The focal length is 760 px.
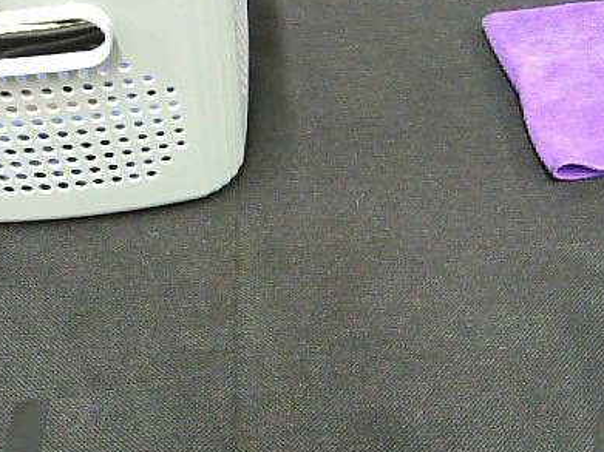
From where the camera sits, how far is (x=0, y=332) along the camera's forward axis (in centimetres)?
41.3

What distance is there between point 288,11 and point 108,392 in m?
0.329

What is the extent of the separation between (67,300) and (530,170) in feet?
0.936

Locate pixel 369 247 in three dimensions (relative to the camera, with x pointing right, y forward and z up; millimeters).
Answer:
(39, 436, -12)

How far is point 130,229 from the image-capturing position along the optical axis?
0.455 meters

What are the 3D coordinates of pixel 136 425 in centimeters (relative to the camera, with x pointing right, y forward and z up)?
(-8.1, 37.5, -9.8)

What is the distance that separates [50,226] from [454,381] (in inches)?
9.98

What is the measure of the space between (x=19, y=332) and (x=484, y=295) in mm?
252

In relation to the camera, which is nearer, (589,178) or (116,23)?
(116,23)

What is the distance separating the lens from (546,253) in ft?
1.406

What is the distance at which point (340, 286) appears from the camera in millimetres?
420

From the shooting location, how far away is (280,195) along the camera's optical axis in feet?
1.527

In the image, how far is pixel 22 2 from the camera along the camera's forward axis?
341 millimetres

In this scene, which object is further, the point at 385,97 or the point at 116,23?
the point at 385,97

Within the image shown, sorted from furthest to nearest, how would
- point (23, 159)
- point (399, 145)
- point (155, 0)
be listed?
point (399, 145)
point (23, 159)
point (155, 0)

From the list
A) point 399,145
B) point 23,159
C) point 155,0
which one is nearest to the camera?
point 155,0

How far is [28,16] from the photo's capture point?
345mm

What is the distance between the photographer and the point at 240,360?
395 millimetres

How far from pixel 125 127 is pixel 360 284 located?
0.501ft

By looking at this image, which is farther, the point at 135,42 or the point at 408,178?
the point at 408,178

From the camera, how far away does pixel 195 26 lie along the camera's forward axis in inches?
14.43

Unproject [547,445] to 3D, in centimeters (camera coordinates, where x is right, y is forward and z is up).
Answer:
(11.4, 35.8, -10.2)

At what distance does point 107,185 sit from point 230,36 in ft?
0.373
